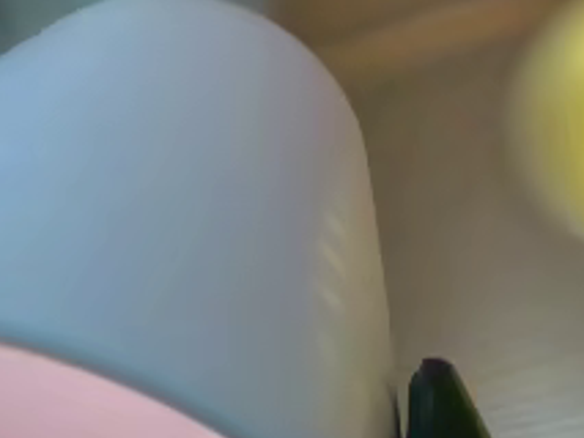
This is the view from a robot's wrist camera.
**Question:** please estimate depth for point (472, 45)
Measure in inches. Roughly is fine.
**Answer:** 12

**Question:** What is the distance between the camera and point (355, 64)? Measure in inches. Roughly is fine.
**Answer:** 13

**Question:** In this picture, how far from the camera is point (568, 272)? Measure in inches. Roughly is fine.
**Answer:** 12

